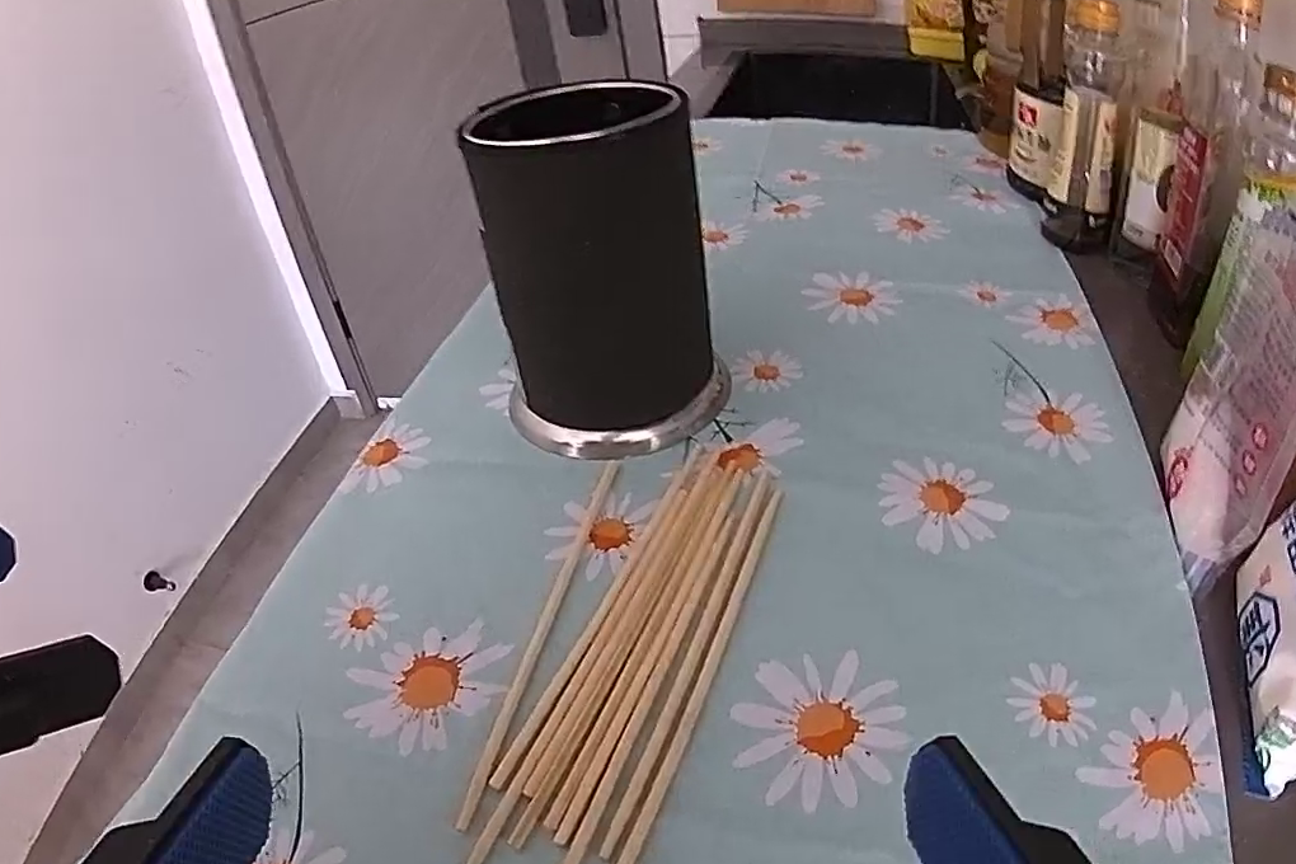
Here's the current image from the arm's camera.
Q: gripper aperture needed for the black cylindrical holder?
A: 9.9 centimetres
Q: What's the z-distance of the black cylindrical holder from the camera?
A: 29.3 centimetres
